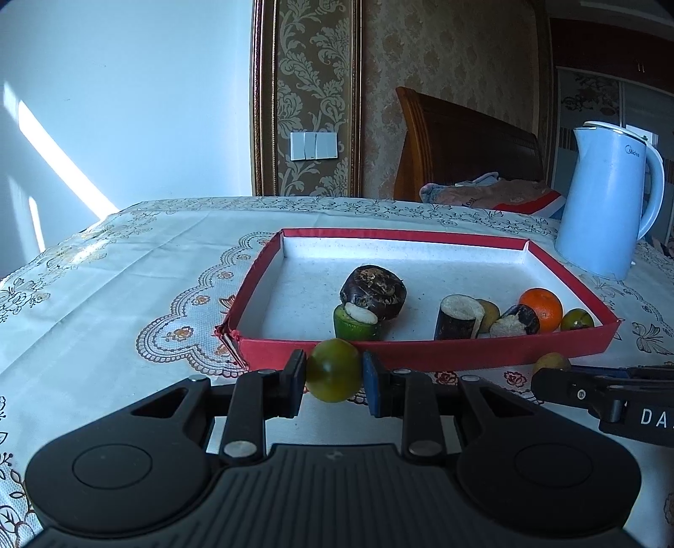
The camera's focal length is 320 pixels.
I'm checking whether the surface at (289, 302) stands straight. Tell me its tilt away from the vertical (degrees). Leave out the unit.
88
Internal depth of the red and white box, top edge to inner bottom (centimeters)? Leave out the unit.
3.2
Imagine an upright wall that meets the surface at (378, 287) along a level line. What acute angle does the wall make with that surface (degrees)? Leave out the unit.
65
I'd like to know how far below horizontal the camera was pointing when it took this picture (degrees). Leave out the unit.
27
